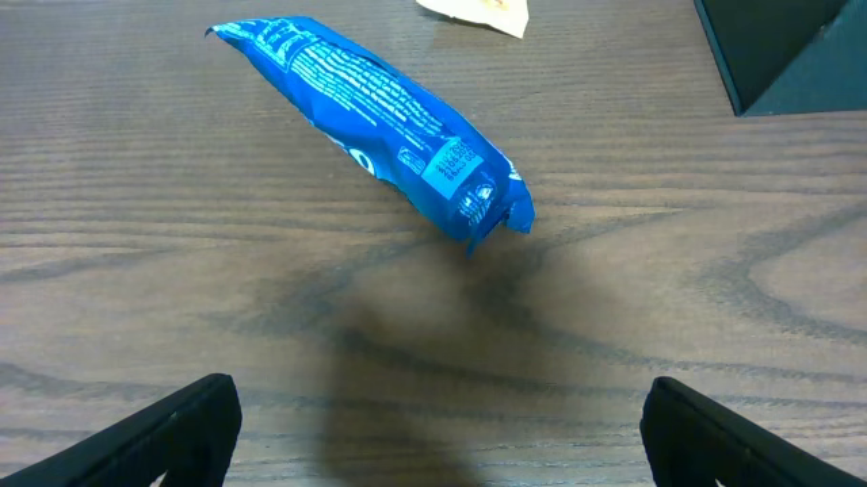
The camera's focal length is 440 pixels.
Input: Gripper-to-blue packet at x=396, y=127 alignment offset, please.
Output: left: 1.7 cm, then up: 3.3 cm
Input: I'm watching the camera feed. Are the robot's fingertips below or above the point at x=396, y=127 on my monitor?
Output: below
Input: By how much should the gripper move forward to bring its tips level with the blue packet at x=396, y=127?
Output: 12.3 cm
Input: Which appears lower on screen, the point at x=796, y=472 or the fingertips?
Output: the point at x=796, y=472
